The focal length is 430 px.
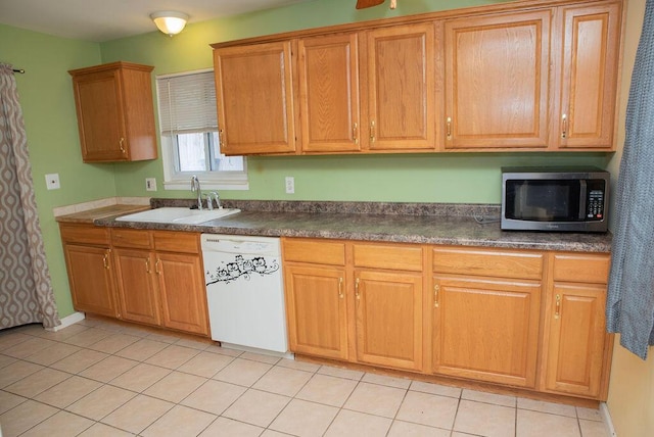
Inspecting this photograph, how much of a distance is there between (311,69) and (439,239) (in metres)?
1.32

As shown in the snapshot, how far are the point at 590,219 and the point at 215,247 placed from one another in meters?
2.19

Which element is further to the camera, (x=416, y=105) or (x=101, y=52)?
(x=101, y=52)

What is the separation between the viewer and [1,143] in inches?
127

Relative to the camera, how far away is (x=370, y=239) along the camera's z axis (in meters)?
2.44

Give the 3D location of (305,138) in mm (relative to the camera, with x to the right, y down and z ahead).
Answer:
(-143, -522, 2799)

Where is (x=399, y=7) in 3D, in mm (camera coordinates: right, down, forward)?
(453, -1326, 2701)

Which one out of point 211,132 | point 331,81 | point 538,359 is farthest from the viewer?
point 211,132

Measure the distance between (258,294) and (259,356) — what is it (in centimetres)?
48

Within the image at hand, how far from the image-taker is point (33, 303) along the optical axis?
3512 millimetres

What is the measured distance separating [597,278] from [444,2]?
5.84 feet

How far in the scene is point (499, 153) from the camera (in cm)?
262

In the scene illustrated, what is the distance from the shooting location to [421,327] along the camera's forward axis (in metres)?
2.43

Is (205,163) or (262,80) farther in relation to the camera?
(205,163)

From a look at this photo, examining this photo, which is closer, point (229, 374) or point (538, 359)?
point (538, 359)

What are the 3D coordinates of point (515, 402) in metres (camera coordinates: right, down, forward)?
(1.01, 0.99, 2.31)

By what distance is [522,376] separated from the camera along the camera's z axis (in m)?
2.27

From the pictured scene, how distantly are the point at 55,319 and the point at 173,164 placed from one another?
1.58 metres

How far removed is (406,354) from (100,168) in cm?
317

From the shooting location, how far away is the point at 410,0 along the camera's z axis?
8.74 ft

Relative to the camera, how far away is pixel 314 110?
274 cm

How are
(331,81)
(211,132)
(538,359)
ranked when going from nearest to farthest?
(538,359), (331,81), (211,132)

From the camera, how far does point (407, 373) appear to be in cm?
258
